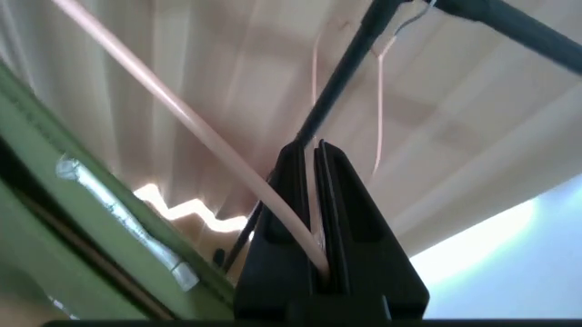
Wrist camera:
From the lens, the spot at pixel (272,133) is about 820 millimeters away.
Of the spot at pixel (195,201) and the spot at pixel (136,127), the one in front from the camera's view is the spot at pixel (136,127).
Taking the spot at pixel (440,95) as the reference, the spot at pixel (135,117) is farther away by 112 millimeters.
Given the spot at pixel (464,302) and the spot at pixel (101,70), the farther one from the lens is the spot at pixel (464,302).
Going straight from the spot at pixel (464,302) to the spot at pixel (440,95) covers 664 millimeters.
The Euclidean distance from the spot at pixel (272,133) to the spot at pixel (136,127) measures 391 millimeters.
